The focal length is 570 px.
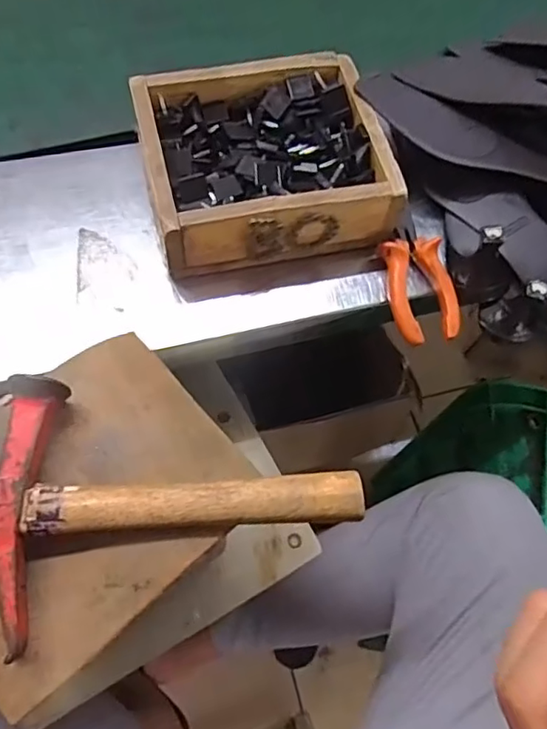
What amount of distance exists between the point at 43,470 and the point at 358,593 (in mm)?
381

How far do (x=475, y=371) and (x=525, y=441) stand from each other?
2.144ft

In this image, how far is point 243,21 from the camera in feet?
1.967

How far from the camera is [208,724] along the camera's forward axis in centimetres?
100.9

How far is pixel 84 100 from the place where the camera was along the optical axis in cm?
54.6

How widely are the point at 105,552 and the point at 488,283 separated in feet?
1.121

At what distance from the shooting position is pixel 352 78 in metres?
0.462

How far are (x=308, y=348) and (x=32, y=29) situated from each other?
0.743m

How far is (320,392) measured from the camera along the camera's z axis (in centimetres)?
119.5

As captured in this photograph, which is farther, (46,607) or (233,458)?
(233,458)

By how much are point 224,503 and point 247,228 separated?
190mm

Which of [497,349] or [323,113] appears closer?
[323,113]

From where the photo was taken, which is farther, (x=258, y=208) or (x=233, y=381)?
(x=233, y=381)

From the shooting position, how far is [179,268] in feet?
1.390

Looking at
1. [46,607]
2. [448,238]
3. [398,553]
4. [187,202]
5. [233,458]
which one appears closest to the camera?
[46,607]

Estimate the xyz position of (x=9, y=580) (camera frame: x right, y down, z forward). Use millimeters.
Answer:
(-135, 110, 293)

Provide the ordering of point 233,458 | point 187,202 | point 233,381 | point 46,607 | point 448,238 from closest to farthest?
1. point 46,607
2. point 233,458
3. point 187,202
4. point 448,238
5. point 233,381

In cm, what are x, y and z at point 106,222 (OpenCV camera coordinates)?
(-13.1, -11.2, 45.3)

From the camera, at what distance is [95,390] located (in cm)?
36.2

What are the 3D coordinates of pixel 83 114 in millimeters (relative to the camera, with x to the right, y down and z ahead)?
(-178, -234, 540)

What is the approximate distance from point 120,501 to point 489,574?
328 millimetres

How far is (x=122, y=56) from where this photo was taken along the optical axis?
57.3 cm

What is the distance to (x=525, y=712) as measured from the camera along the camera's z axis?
0.529 feet
